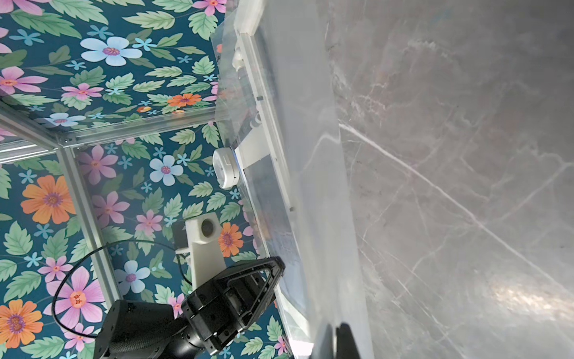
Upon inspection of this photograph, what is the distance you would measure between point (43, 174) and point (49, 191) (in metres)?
0.044

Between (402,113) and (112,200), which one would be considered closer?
(402,113)

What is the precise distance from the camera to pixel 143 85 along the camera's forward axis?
0.683m

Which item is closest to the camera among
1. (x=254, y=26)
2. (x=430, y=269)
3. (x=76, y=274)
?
(x=430, y=269)

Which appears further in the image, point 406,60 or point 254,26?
point 254,26

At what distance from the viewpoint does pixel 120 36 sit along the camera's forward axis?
51.4 centimetres

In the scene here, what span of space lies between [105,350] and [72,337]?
64.6 centimetres

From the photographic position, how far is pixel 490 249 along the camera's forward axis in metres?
0.121

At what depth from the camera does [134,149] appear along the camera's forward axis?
2.933ft

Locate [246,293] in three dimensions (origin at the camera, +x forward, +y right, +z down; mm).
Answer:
(321, -43, 126)

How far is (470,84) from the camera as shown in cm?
11.1

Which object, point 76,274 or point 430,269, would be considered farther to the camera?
point 76,274

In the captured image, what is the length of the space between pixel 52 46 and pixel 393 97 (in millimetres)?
577

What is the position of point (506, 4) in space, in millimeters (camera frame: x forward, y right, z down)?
(91, 85, -64)

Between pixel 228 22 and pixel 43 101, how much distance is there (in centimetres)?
44.9

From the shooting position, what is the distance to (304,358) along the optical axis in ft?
1.766

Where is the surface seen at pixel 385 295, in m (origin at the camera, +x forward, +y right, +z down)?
(0.228, 0.091, 0.099)

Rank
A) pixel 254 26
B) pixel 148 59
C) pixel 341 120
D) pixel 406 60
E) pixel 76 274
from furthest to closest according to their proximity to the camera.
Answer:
pixel 76 274 → pixel 148 59 → pixel 254 26 → pixel 341 120 → pixel 406 60

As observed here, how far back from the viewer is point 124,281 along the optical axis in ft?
2.767

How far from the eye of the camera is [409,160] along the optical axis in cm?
15.8

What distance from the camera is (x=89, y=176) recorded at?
2.808 ft

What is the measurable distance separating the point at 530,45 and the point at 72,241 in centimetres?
100.6

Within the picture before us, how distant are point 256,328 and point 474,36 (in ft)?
3.209
